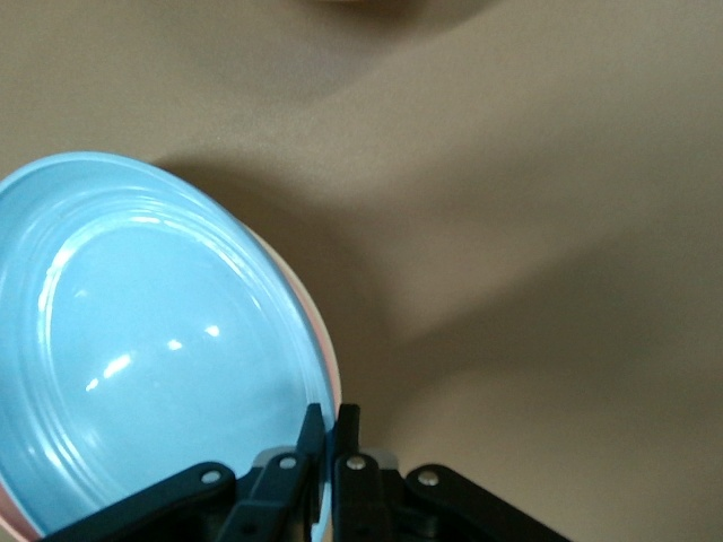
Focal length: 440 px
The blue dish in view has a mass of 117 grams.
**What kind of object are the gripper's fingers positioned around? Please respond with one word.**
Bowl

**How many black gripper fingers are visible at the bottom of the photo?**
Two fingers

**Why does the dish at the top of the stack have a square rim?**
The rim of the top dish is not square; it is round.

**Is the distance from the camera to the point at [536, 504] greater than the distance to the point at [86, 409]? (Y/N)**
Y.

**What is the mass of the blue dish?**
The blue dish has a mass of 117 grams.

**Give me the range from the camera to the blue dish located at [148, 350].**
16.8 centimeters.

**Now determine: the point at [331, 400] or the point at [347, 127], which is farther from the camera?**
The point at [347, 127].

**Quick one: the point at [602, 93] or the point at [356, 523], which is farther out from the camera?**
The point at [602, 93].

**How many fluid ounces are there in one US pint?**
There are 16 US fluid ounces in one US pint.

